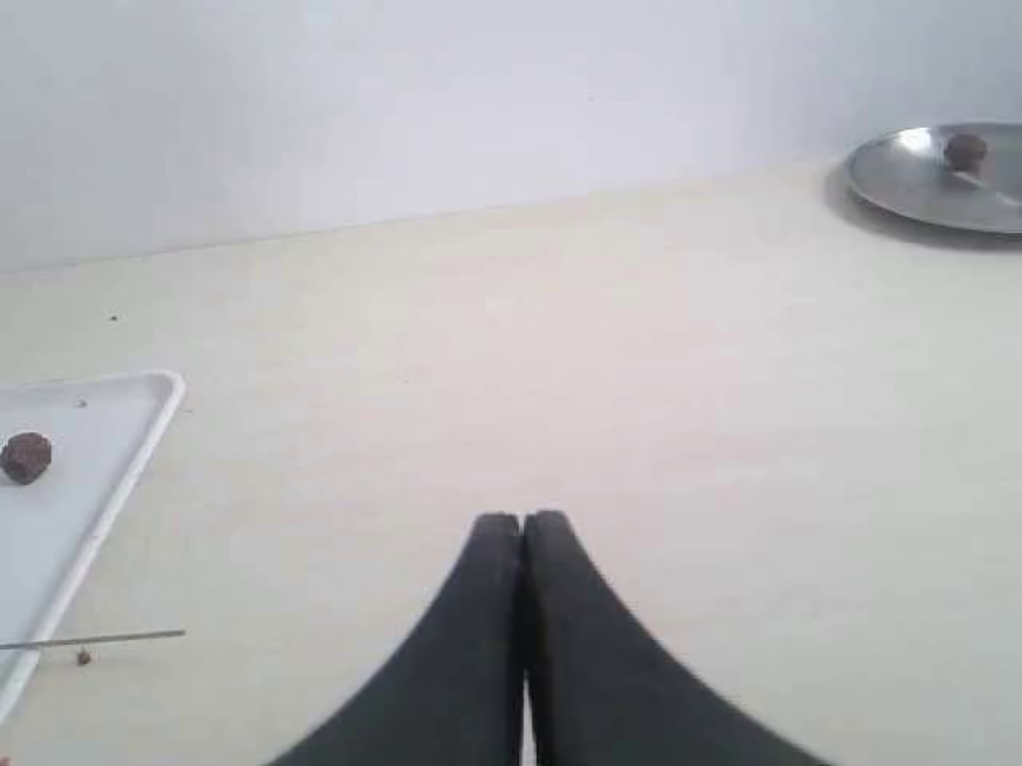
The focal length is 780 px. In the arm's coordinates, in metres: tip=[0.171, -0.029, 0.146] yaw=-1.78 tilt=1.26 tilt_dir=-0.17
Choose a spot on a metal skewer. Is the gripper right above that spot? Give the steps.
Metal skewer: pixel (154, 634)
Going straight down, the gripper lands: below the picture
Error right in the picture ~ -0.164 m
Error up in the picture ~ 0.113 m
Picture right, in the arm's axes = (cos(yaw), sin(yaw)) = (cos(-1.78), sin(-1.78)) = (-0.208, -0.978)
Picture up, in the arm's axes = (-sin(yaw), cos(yaw)) = (0.978, -0.208)
Move = error right * picture right + error up * picture up = -0.164 * (-0.208, -0.978) + 0.113 * (0.978, -0.208) = (0.145, 0.137) m
New position = tip + move = (0.171, -0.029) + (0.145, 0.137) = (0.316, 0.108) m
Distance to move = sqrt(0.145**2 + 0.137**2) = 0.199 m
Lined up (within 0.02 m)? 0.199 >= 0.02, so no
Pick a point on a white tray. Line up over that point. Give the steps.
White tray: pixel (104, 423)
Going straight down, the gripper lands: below the picture
Error right in the picture ~ -0.246 m
Error up in the picture ~ 0.255 m
Picture right, in the arm's axes = (cos(yaw), sin(yaw)) = (cos(-1.78), sin(-1.78)) = (-0.208, -0.978)
Picture up, in the arm's axes = (-sin(yaw), cos(yaw)) = (0.978, -0.208)
Move = error right * picture right + error up * picture up = -0.246 * (-0.208, -0.978) + 0.255 * (0.978, -0.208) = (0.301, 0.188) m
New position = tip + move = (0.171, -0.029) + (0.301, 0.188) = (0.472, 0.159) m
Distance to move = sqrt(0.301**2 + 0.188**2) = 0.355 m
Already lined up (within 0.02 m)? 0.355 >= 0.02, so no
